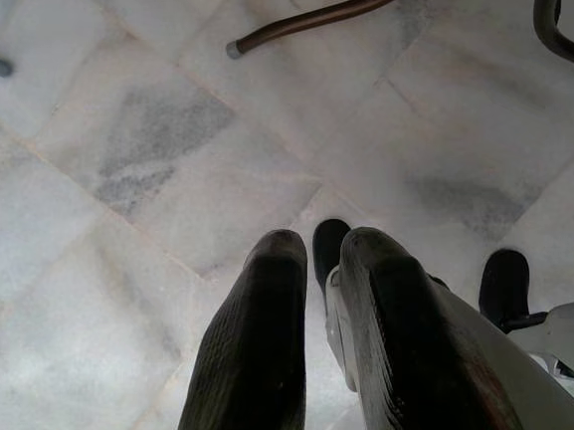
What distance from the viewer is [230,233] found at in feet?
2.181

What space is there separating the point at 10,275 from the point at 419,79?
0.748 meters

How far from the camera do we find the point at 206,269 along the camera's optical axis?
66.5cm

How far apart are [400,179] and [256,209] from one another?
0.790ft

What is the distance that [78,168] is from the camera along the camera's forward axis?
2.209 feet

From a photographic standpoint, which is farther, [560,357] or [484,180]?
[484,180]

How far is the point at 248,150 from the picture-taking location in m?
0.665

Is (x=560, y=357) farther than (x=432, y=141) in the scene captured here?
No

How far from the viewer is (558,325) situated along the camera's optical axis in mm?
482

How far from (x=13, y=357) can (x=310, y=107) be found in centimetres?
64.1

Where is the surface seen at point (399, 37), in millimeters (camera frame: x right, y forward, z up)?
(184, 653, 290)

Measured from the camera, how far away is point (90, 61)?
67.5cm

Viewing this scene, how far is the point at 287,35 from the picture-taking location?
65.7 centimetres

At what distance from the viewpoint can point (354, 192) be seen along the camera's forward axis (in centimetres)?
66.0

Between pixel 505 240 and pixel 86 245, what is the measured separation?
0.691 m

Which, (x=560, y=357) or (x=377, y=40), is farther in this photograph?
(x=377, y=40)

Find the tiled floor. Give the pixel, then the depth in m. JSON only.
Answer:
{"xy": [152, 144], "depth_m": 0.670}

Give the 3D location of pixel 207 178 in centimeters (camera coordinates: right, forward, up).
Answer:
(-13.0, 66.7, 5.9)
